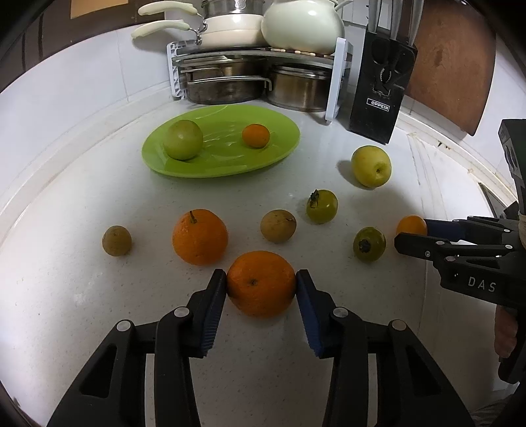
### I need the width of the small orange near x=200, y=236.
3.9 cm

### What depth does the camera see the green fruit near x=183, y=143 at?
20.3 cm

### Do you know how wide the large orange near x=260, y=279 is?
3.8 cm

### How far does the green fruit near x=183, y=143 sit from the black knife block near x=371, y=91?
31.1 cm

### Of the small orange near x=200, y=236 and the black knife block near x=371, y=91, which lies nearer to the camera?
The small orange

